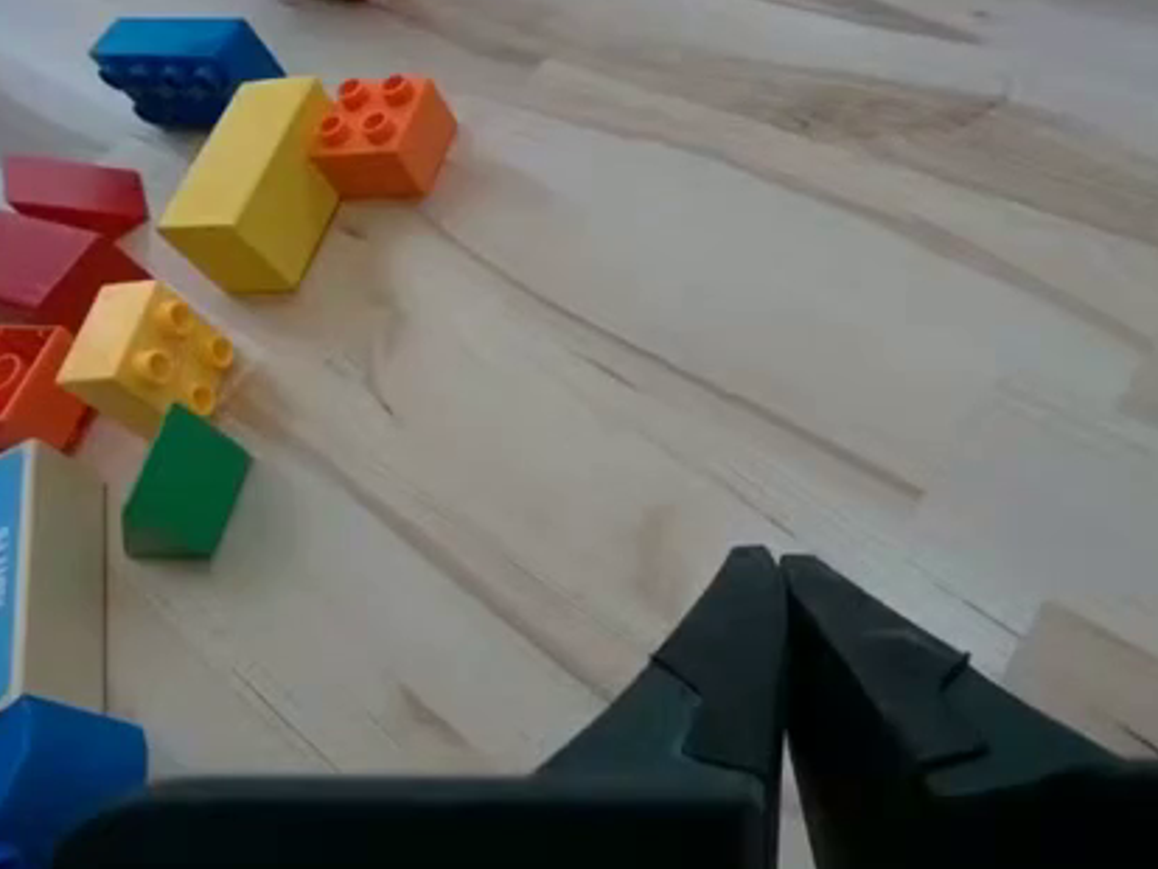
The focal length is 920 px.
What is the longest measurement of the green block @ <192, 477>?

Physically, the green block @ <192, 477> is about 3.6 cm in length.

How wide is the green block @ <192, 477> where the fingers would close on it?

The physical width of the green block @ <192, 477> comes out to 2.2 cm.

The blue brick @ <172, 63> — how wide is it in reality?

The breadth of the blue brick @ <172, 63> is about 3.6 cm.

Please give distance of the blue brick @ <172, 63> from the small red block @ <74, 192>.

A straight line from the blue brick @ <172, 63> to the small red block @ <74, 192> would be 5.6 cm long.

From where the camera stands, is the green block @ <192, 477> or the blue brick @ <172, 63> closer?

In this photo, of the green block @ <192, 477> and the blue brick @ <172, 63>, the one closer to the camera is the green block.

